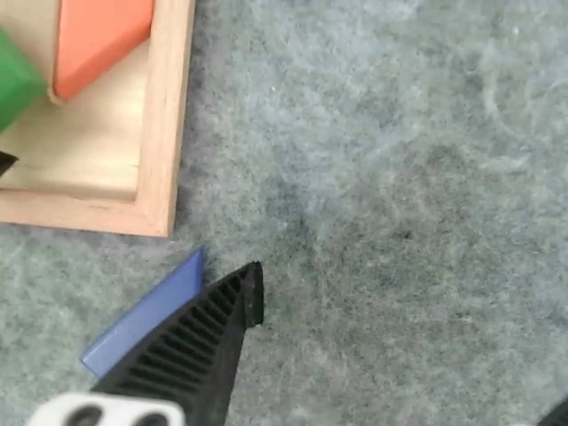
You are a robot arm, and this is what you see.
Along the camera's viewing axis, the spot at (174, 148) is 0.123 m out.
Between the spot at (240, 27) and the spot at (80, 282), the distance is 0.097 m.
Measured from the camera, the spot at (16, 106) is 0.109 m away.
